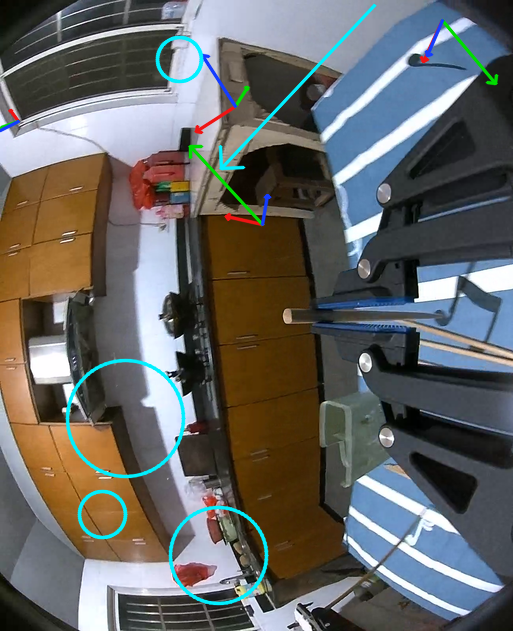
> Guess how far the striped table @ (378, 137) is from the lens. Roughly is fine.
The camera is 1 ft from the striped table @ (378, 137).
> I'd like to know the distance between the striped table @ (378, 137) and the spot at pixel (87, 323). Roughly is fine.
Roughly 6 ft in a straight line.
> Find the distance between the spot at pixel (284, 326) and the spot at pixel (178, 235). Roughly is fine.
Straight line: 4 ft.
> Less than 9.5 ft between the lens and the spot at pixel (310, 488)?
yes
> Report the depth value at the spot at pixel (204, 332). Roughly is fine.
About 5 ft from the camera.
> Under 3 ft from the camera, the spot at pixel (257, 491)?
no
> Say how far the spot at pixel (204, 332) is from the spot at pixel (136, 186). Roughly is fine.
Estimated: 4 ft.
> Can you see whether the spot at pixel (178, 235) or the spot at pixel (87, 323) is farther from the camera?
the spot at pixel (178, 235)
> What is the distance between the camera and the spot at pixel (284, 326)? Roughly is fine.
It's about 5 ft away.
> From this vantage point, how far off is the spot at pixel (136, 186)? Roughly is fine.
The spot at pixel (136, 186) sits about 5 ft away.
